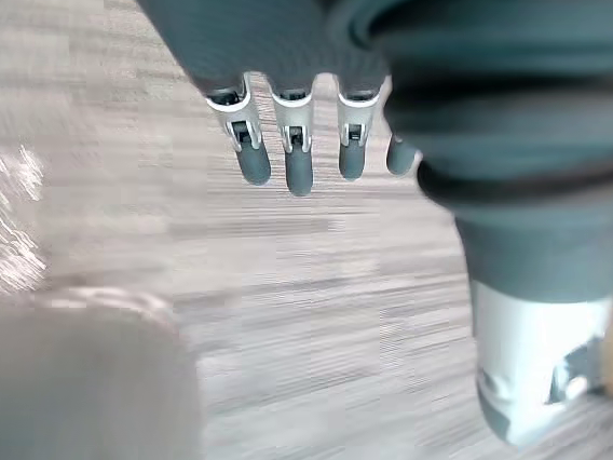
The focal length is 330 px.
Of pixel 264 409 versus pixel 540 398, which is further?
pixel 264 409

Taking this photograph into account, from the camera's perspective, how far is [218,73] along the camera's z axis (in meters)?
0.085

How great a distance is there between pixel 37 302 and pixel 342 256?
471 mm

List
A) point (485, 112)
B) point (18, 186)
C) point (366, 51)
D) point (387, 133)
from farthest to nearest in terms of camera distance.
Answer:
1. point (387, 133)
2. point (18, 186)
3. point (366, 51)
4. point (485, 112)

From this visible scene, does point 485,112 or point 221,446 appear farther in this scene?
point 221,446

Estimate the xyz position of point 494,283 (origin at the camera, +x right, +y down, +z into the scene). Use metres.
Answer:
(0.039, 0.011, 0.065)

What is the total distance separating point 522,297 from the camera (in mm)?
63

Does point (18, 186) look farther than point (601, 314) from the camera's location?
Yes

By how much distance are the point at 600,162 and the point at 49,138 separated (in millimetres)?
607

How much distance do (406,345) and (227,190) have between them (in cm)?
47.5

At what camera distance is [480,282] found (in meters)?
0.068

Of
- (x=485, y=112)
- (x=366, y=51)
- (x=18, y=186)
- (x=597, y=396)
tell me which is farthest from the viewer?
(x=597, y=396)

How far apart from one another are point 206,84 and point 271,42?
29mm

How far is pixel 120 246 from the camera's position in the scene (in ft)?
1.617

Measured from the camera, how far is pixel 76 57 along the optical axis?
512mm

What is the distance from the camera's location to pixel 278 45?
7.3 cm

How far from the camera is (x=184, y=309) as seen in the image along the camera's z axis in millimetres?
511

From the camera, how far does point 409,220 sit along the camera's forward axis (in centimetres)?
72.3

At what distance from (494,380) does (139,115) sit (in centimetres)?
59.0

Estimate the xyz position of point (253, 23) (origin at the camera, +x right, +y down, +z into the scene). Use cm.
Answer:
(-1.0, -4.1, 6.6)

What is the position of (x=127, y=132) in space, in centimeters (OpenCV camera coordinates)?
(-27.5, -15.2, 52.2)

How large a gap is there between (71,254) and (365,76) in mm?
516

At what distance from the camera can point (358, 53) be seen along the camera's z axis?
0.232 feet
